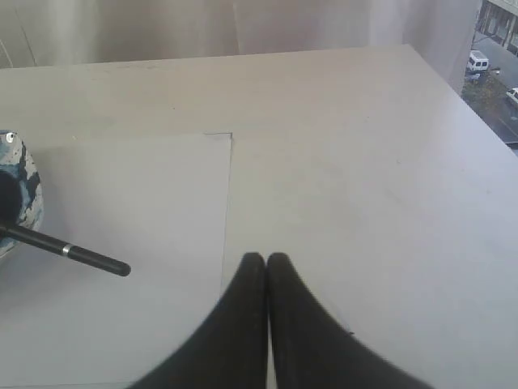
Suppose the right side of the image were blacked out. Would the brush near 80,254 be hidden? No.
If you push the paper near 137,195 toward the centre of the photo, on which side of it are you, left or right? Left.
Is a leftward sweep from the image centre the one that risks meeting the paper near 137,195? Yes.
